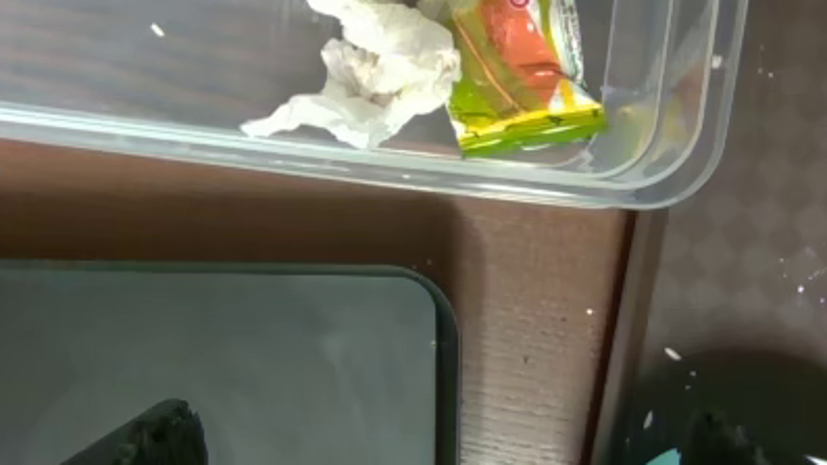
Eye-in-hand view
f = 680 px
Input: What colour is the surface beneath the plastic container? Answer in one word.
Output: Brown
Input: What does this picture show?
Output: A clear plastic container holding a crumpled tissue and a colourful wrapper sits on a brown surface near a dark grey, round-cornered flat object, with small white crumbs scattered about.
Input: In the picture from the camera on the wrist, what's the up/down difference between the green-yellow-orange snack wrapper located at column 496, row 13 and the gripper's direction line, in mm? Format: JSON Count up as positive.
Output: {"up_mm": 25}
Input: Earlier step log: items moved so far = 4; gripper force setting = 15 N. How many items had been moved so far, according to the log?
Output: 4 items
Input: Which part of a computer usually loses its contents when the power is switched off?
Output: The RAM
Input: Tell me whether the green-yellow-orange snack wrapper located at column 496, row 13 sits left of the fingers. Format: JSON
Output: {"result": false}
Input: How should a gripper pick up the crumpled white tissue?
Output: Pinch it gently from above and lift slowly so that it doesn't tear.
